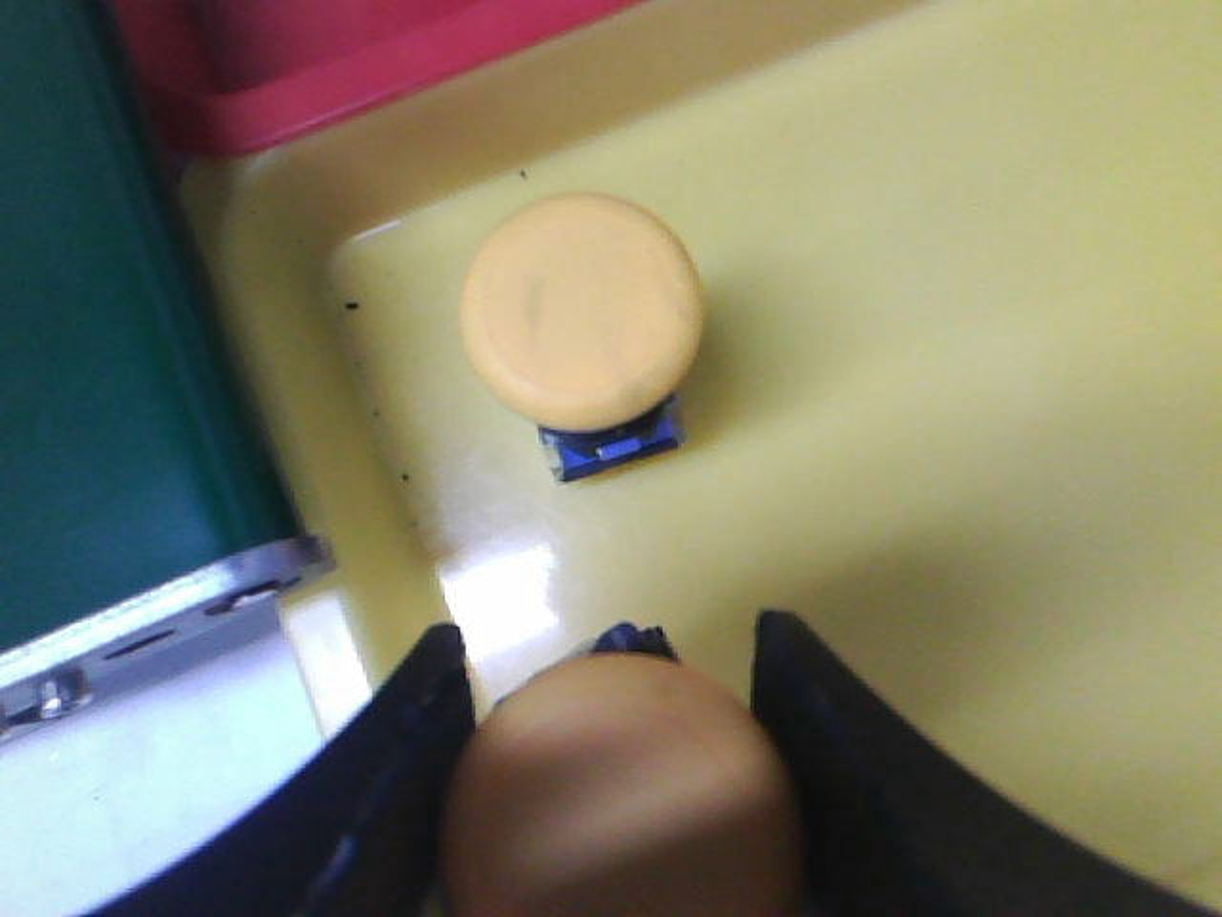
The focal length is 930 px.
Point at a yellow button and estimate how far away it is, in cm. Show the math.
Pixel: (583, 316)
Endpoints: (461, 312), (701, 312)
Span in the image = 701 − 461 = 240 px
Actual span ≈ 3.6 cm
Distance = focal length × actual span / span in the image = 930 × 3.6 / 240 = 13.9 cm
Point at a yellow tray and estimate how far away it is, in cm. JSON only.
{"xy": [944, 211], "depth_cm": 22.1}
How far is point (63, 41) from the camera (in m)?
0.17
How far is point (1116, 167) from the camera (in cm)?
22.5
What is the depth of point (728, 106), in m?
0.22
